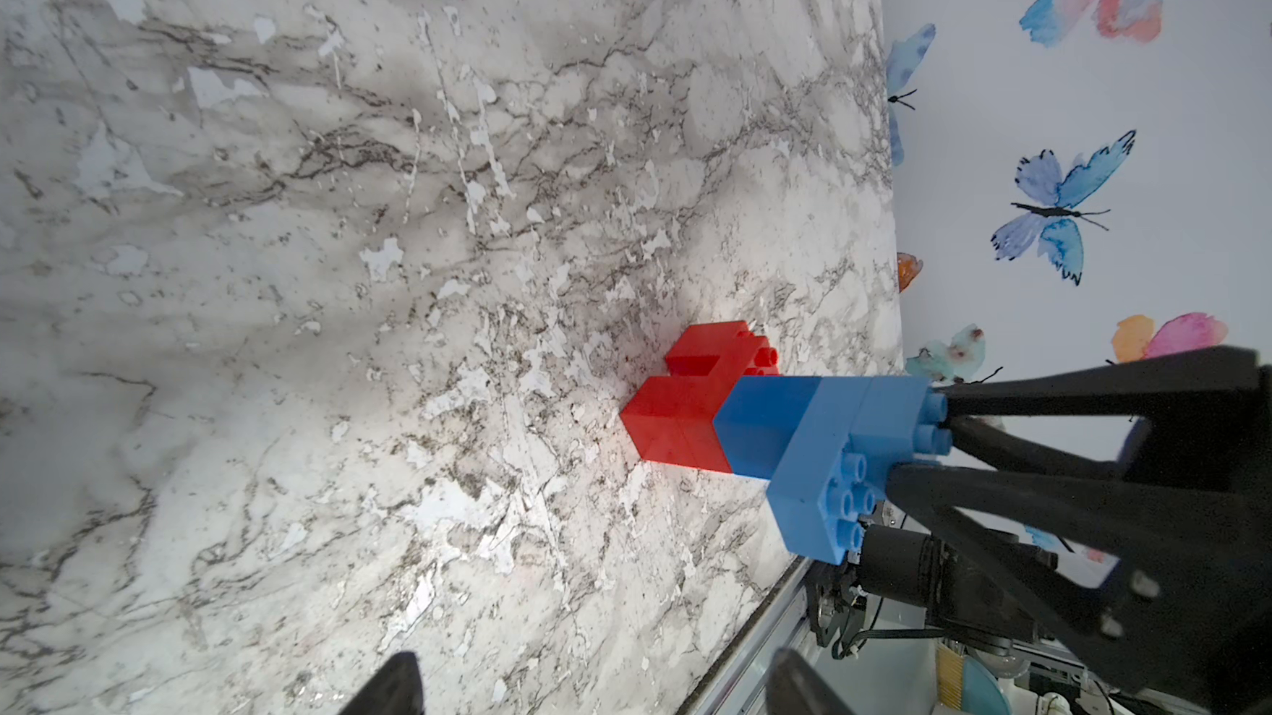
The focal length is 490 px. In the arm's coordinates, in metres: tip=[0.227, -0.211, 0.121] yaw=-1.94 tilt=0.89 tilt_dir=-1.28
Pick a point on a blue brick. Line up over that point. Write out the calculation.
Blue brick: pixel (766, 405)
Where the gripper would land: (369, 551)
Error right in the picture ≈ 0.135 m
Error up in the picture ≈ 0.049 m
Picture right, in the arm's axes = (cos(yaw), sin(yaw)) = (cos(-1.94), sin(-1.94)) = (-0.361, -0.933)
Picture up, in the arm's axes = (-sin(yaw), cos(yaw)) = (0.933, -0.361)
Move = error right × picture right + error up × picture up = 0.135 × (-0.361, -0.933) + 0.049 × (0.933, -0.361) = (-0.003, -0.144) m
Goal = tip + move = (0.227, -0.211) + (-0.003, -0.144) = (0.224, -0.355) m
Distance to move = √((-0.003)² + (-0.144)²) = 0.144 m
Already lined up (within 0.02 m)? 0.144 ≥ 0.02, so no
